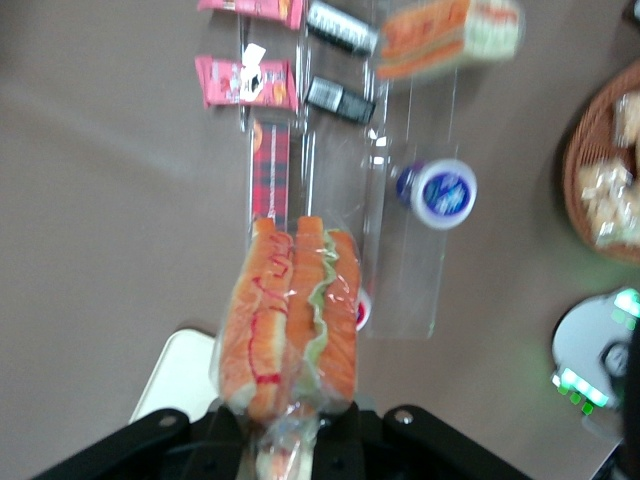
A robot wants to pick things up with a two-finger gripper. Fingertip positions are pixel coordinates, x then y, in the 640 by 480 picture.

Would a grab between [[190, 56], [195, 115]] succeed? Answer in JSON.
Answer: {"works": false, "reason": "slips"}

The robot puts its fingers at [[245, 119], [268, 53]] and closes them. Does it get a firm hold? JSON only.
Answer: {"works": true}

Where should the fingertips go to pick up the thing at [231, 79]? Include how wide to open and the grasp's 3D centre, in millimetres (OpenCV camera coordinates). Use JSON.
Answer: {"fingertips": [[249, 58], [249, 115]], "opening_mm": 69, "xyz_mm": [-95, -195, 488]}

